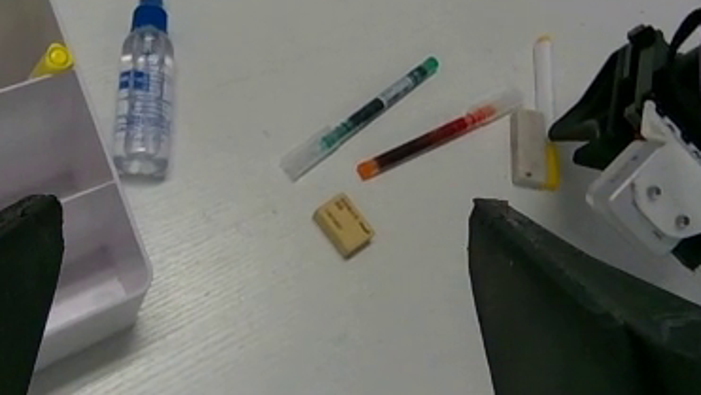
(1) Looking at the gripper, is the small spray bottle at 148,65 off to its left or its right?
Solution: Going by the photo, left.
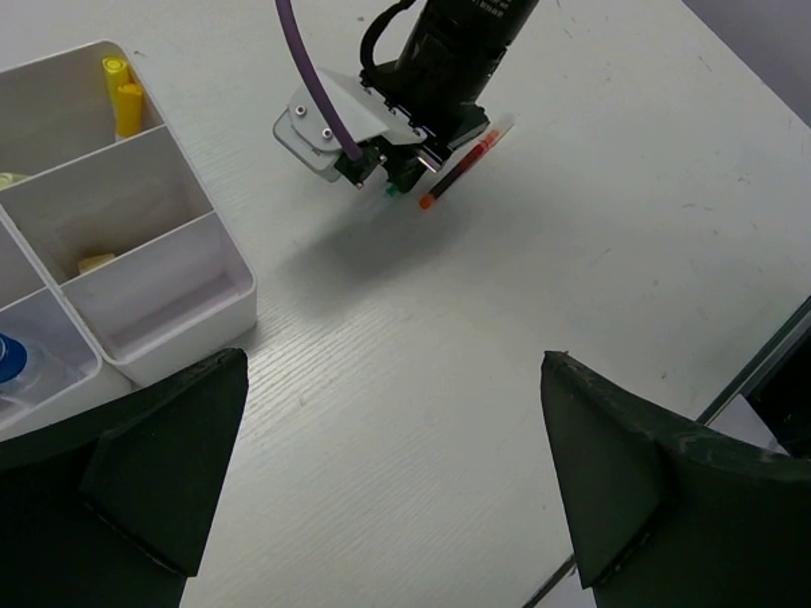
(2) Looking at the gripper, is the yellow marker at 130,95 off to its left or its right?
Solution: Going by the photo, left.
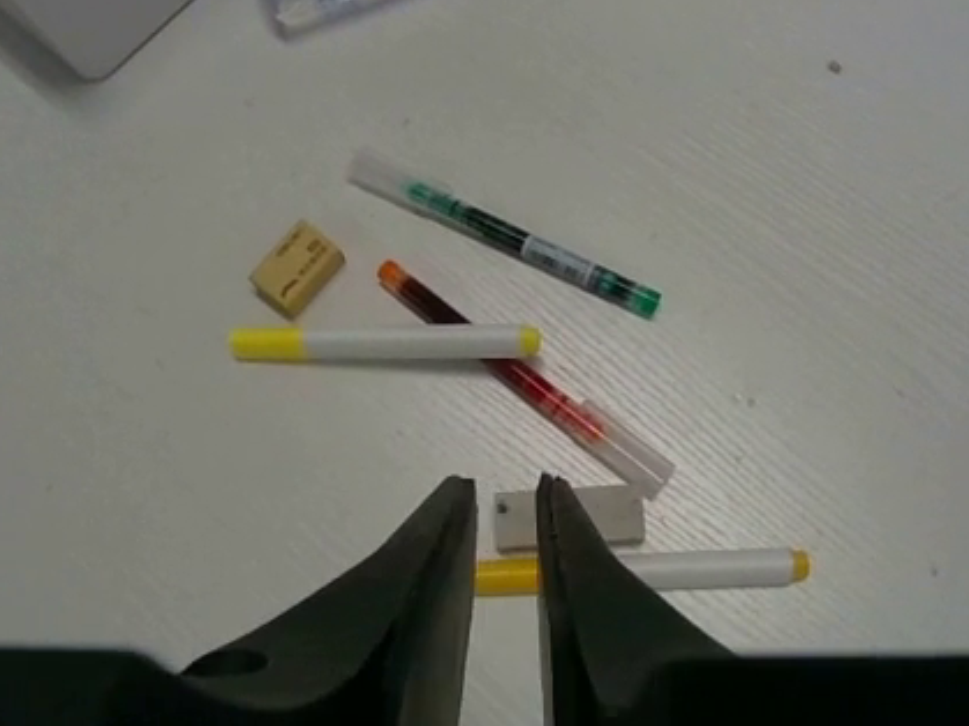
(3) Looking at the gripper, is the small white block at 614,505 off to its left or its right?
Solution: Going by the photo, right.
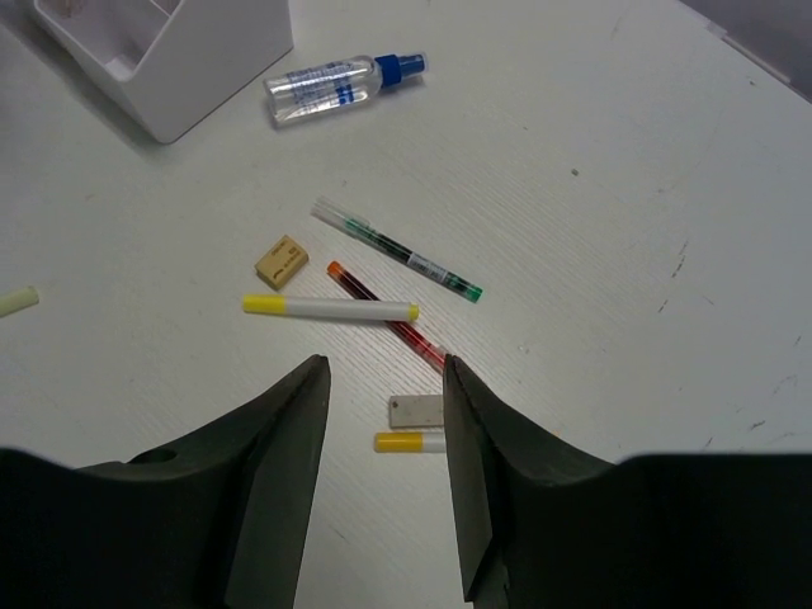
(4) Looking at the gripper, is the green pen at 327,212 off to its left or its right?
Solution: Going by the photo, left.
